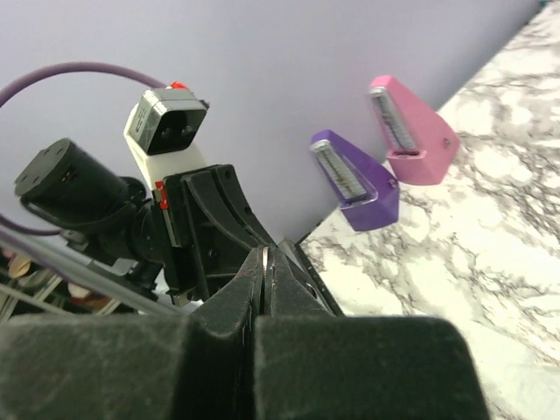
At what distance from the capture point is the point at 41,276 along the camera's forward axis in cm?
208.1

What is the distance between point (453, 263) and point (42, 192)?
0.508 metres

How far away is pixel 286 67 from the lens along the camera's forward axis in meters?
0.630

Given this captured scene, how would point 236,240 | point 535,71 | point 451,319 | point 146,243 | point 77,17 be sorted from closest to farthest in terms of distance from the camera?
point 236,240 < point 146,243 < point 451,319 < point 77,17 < point 535,71

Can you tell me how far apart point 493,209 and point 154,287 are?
544 mm

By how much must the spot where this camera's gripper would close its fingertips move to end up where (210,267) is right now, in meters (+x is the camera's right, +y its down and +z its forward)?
(-0.047, 0.021, 0.104)

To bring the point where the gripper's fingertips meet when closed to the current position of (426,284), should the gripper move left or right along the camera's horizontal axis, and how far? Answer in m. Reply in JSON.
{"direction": "right", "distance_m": 0.223}

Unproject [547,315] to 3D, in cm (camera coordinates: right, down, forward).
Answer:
(30.9, 12.1, 39.6)

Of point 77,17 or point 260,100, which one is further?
point 260,100

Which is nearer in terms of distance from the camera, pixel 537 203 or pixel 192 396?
pixel 192 396

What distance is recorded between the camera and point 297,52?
624mm

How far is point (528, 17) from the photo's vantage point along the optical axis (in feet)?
2.392

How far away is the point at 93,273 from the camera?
0.620 m

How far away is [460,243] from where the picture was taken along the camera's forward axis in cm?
51.6

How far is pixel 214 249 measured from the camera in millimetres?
254

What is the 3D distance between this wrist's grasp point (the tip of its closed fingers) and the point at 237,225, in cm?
10.2

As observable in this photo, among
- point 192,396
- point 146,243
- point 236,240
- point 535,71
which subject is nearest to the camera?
point 192,396

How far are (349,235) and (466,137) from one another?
0.280 metres

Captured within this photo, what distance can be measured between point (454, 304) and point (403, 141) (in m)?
0.278

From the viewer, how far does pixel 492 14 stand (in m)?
0.705

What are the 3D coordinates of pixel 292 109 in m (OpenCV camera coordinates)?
(0.020, -0.199, 0.669)

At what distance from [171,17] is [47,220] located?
0.410 metres

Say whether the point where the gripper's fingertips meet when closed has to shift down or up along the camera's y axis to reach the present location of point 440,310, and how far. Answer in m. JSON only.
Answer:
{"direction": "down", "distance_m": 0.118}

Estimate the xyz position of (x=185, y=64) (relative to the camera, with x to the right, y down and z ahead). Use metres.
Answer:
(-0.163, -0.248, 0.573)

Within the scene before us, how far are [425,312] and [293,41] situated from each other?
19.79 inches

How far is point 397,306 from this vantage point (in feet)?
1.725
